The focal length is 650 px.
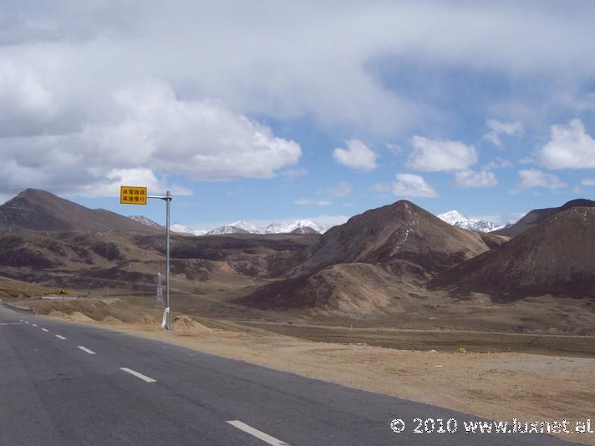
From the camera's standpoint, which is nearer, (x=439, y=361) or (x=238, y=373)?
(x=238, y=373)

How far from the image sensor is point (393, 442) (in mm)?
8200

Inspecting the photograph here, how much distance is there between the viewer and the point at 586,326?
76788 millimetres

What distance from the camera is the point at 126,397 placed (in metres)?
11.4

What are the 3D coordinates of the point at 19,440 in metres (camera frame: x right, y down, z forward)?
(-3.63, 2.84, 8.48)

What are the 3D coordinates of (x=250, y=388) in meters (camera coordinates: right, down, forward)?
(-0.89, 3.12, 12.26)

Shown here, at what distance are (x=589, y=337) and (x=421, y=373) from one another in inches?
2424

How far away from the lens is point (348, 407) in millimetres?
10376

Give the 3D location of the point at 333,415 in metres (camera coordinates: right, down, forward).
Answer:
(0.53, 2.88, 9.76)

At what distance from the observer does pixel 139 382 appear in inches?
518

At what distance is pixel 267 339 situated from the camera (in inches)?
1038

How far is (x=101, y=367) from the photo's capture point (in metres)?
15.8

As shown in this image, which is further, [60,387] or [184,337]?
[184,337]

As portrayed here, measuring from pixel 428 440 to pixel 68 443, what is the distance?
457cm

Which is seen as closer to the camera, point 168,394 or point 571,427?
point 571,427

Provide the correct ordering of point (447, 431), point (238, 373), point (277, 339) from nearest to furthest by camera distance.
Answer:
point (447, 431) → point (238, 373) → point (277, 339)

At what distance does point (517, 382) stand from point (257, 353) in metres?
8.05

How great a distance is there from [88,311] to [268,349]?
179 ft

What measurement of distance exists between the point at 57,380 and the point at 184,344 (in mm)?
9465

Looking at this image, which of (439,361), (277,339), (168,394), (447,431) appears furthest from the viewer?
(277,339)

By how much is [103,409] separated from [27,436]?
1729 mm

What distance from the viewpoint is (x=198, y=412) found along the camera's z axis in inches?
393

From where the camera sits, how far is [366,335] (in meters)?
67.1
